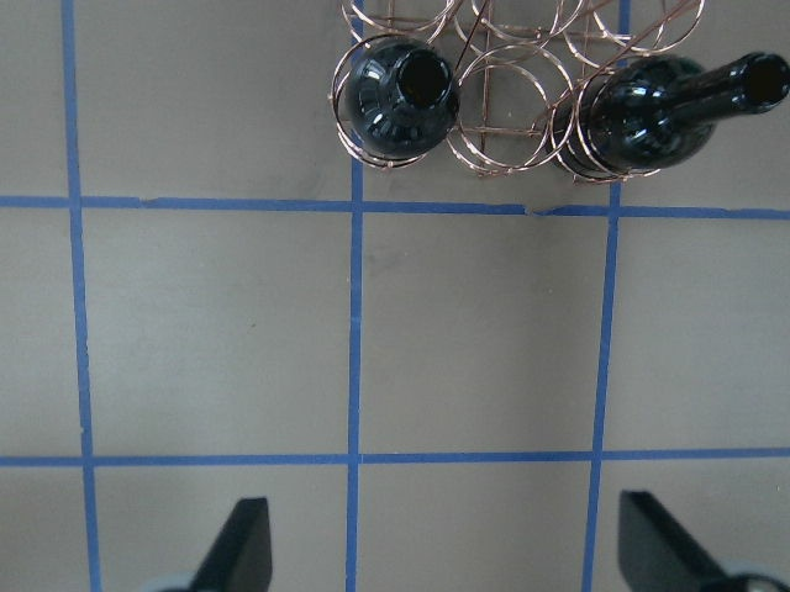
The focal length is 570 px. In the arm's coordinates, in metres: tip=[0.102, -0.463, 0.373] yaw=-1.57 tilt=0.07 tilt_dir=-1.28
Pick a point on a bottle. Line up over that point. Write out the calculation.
Bottle: at (401, 89)
Going straight down, the gripper lands at: (386, 330)
Offset right in the picture ≈ -0.001 m
Offset up in the picture ≈ 0.145 m
Picture right, in the arm's axes = (cos(yaw), sin(yaw)) = (cos(-1.57), sin(-1.57)) = (0.001, -1.000)
Picture up, in the arm's axes = (-sin(yaw), cos(yaw)) = (1.000, 0.001)
Move = offset right × picture right + offset up × picture up = -0.001 × (0.001, -1.000) + 0.145 × (1.000, 0.001) = (0.145, 0.001) m
Target = tip + move = (0.102, -0.463) + (0.145, 0.001) = (0.247, -0.462) m
Length of the move = √(0.145² + 0.001²) = 0.145 m
Lined up before the move (within 0.02 m)? 0.145 ≥ 0.02, so no
